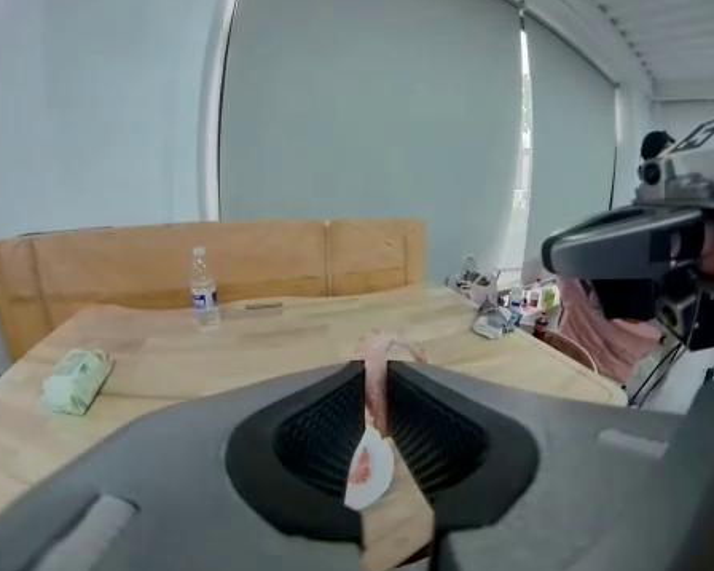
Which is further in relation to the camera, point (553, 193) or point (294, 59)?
point (553, 193)

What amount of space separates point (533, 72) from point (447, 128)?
96.8 centimetres

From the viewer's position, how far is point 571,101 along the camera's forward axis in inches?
45.26

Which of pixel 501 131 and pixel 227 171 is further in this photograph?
pixel 501 131

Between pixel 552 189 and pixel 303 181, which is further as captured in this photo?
pixel 552 189

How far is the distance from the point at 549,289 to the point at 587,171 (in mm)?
1269

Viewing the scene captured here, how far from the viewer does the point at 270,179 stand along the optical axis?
3.114 feet

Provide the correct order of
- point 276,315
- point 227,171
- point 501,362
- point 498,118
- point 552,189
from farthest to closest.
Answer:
point 552,189, point 498,118, point 227,171, point 276,315, point 501,362

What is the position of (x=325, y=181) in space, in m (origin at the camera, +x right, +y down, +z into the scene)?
(-0.148, -0.466, 1.016)

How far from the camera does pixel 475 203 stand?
127.4 cm

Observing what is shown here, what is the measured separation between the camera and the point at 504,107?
1.08 metres

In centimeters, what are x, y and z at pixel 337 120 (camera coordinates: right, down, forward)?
(-10.5, -73.2, 92.3)

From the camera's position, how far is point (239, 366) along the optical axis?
52.6 cm

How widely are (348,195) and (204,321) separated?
2.565 ft

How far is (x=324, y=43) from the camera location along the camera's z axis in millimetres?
765

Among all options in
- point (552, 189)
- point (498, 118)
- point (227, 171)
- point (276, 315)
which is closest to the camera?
point (276, 315)

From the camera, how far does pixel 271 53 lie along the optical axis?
0.73 metres

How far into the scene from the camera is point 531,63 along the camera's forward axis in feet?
3.21

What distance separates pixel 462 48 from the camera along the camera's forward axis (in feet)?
2.92

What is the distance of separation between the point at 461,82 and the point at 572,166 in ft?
4.17

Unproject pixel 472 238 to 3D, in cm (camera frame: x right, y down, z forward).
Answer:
(71.3, -27.9, 135.8)

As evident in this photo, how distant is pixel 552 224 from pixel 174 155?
2.29m

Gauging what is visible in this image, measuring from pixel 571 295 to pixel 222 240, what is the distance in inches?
66.12
